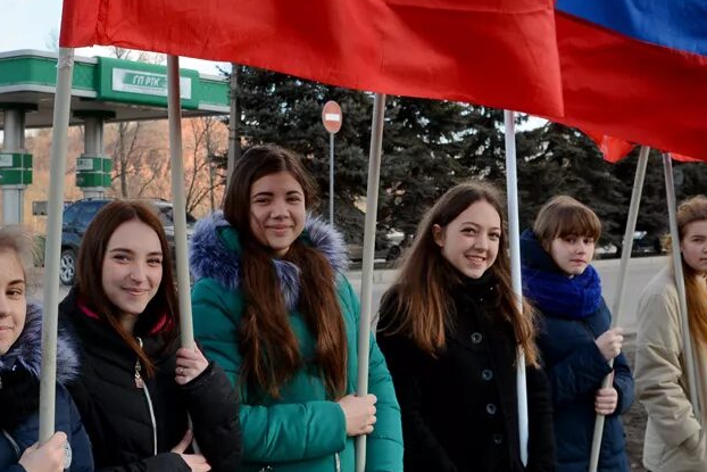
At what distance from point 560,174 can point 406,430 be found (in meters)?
26.8

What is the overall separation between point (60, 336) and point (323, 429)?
91 cm

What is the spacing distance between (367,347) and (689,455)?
226cm

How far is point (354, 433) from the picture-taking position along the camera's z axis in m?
3.71

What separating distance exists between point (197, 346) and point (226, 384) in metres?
0.27

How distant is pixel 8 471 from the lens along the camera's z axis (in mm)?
2704

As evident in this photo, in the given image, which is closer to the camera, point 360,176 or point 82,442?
point 82,442

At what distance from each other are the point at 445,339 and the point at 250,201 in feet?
3.28

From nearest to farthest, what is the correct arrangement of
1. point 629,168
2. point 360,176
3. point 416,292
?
point 416,292 → point 360,176 → point 629,168

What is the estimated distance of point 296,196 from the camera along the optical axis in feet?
12.4

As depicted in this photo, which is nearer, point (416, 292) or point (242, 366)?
point (242, 366)

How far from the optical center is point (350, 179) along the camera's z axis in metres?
27.8

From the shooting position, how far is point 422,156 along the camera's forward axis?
27599 millimetres

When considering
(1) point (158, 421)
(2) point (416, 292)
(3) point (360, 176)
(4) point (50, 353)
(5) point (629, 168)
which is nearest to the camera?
(4) point (50, 353)

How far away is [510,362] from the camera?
4.41m

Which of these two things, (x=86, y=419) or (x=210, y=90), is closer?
(x=86, y=419)

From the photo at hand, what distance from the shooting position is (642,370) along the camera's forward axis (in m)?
5.51

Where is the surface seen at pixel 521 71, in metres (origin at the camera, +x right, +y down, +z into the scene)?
(0.52, -0.52, 3.56)

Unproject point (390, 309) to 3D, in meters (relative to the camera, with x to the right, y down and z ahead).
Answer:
(0.14, 0.28, 4.50)

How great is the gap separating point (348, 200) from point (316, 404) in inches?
1019

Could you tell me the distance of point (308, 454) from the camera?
361cm

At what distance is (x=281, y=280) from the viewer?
3.77 meters

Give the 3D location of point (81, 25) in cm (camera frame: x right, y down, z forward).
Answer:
(-66, -51, 274)
